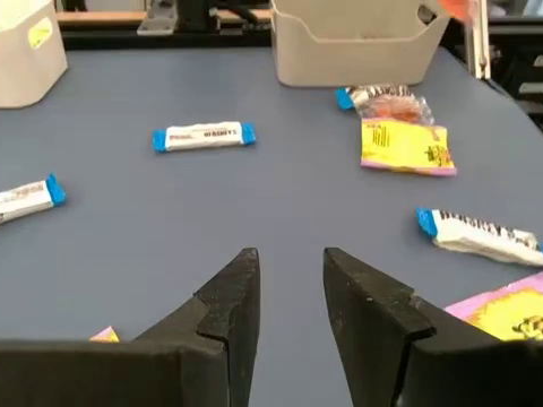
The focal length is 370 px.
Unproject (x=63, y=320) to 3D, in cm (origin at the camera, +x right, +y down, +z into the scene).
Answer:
(-12.2, 6.9, 21.0)

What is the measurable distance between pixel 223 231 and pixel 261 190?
0.173 ft

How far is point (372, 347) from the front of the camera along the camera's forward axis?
0.236 feet

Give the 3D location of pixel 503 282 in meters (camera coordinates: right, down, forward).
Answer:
(0.148, 0.050, 0.237)

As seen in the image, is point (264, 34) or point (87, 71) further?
point (264, 34)

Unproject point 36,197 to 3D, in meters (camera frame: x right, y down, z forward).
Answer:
(-0.179, -0.005, 0.272)

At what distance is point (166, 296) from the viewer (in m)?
0.223

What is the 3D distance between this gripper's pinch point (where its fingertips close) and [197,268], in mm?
144

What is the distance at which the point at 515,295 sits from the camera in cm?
22.5

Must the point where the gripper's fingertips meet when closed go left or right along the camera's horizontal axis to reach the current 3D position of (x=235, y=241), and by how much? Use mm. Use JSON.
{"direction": "left", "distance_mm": 32}

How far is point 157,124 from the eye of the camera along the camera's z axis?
1.209 feet

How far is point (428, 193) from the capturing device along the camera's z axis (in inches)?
11.83

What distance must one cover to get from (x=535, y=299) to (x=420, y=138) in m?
0.165

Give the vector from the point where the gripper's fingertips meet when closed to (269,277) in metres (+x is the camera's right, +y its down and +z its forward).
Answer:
(-0.008, 0.028, 0.127)

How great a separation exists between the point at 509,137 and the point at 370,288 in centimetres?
36.4

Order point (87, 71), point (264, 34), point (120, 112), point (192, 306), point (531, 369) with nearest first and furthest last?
point (531, 369) < point (192, 306) < point (120, 112) < point (87, 71) < point (264, 34)

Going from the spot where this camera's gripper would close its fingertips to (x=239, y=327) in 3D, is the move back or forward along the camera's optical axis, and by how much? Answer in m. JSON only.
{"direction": "back", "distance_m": 0.044}

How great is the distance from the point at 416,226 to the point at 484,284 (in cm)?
5.8

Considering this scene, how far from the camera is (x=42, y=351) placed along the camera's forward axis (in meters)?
0.033

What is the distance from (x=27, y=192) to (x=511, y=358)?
0.318 metres

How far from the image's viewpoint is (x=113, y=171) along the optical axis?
31.3 cm

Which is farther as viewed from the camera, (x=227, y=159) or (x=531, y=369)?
(x=227, y=159)

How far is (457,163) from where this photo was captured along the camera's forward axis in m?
0.331

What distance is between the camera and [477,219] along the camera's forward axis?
0.279 meters

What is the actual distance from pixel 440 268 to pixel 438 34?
289 millimetres

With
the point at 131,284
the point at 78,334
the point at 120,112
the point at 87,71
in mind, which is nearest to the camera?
the point at 78,334

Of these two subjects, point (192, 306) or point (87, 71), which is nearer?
point (192, 306)
